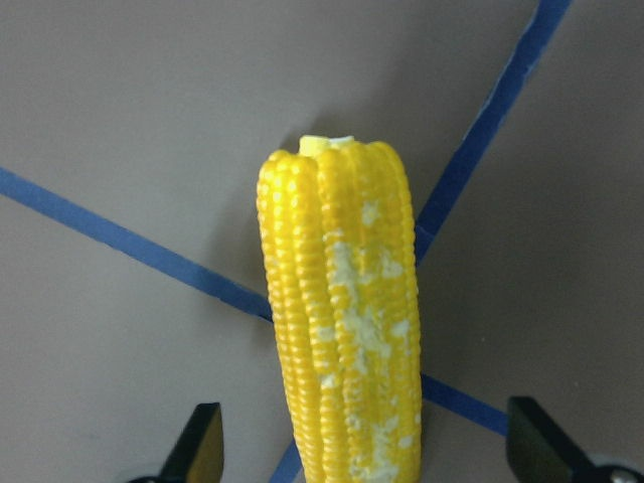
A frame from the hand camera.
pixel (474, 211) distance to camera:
18 centimeters
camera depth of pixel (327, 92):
17 centimeters
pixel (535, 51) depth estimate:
17 centimeters
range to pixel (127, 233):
18 centimeters
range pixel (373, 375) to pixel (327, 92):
10 centimeters
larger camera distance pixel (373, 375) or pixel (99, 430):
pixel (99, 430)
